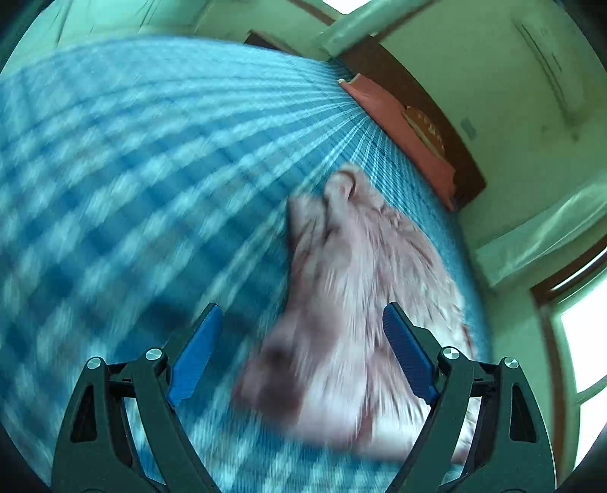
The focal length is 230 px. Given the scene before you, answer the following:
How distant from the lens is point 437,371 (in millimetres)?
64

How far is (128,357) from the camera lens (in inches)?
3.90

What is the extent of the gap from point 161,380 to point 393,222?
0.341 metres

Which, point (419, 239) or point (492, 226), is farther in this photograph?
point (492, 226)

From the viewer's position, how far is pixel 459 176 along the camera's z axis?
1.551 meters

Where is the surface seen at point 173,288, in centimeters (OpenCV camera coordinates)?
(-8.7, 2.8, 14.0)

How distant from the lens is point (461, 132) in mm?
1430

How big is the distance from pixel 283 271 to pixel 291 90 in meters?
0.468

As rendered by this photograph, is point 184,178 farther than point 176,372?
Yes

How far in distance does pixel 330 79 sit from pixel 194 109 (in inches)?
38.32

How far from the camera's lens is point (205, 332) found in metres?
0.091

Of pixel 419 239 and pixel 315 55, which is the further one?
pixel 315 55

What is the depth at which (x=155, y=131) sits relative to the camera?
177mm

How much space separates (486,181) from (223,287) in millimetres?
2283

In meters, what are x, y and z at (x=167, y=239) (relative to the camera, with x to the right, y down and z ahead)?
(-0.099, -0.005, 0.151)

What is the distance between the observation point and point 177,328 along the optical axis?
0.130 meters

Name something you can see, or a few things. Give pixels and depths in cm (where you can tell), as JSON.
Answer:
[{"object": "pink puffer jacket", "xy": [364, 288]}, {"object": "red pillow", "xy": [402, 129], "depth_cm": 115.6}, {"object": "dark wooden headboard", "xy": [436, 113], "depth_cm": 135.4}, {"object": "blue plaid bedspread", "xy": [114, 189], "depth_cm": 13.2}]

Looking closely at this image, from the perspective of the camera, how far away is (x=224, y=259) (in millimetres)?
178
